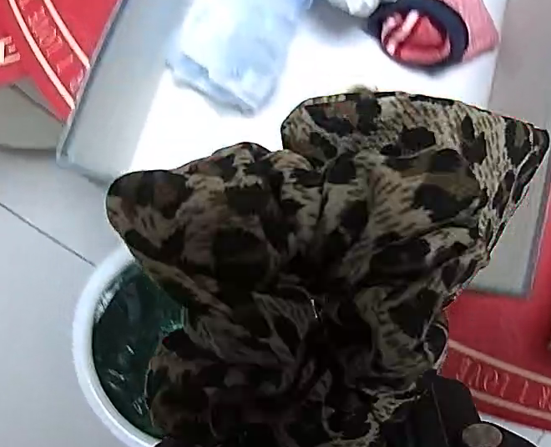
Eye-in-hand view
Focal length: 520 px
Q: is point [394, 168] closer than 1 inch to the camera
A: no
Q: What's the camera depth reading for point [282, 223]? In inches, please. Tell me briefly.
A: 2.8 inches.
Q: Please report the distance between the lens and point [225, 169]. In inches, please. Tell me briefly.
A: Close to 2.9 inches.
